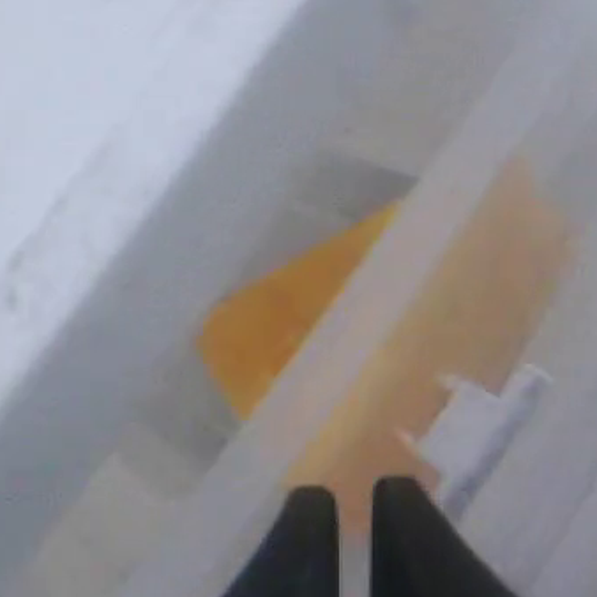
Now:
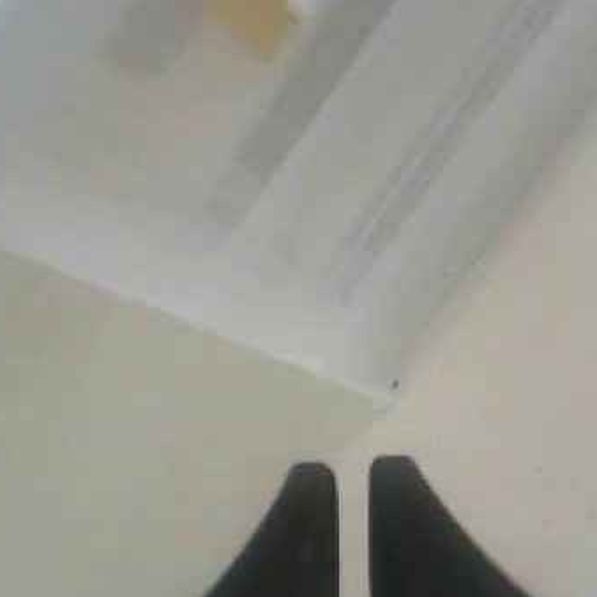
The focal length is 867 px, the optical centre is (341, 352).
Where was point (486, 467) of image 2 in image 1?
out of view
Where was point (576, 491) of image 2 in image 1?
out of view
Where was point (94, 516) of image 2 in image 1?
out of view
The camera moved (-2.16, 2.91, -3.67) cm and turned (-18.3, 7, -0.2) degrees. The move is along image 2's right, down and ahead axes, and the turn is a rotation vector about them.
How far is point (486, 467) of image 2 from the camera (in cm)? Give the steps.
Same point in image 1: out of view, so can't triangulate
Estimated depth ≈ 34.0 cm
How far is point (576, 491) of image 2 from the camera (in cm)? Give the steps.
Same point in image 1: out of view, so can't triangulate
Estimated depth ≈ 32.4 cm
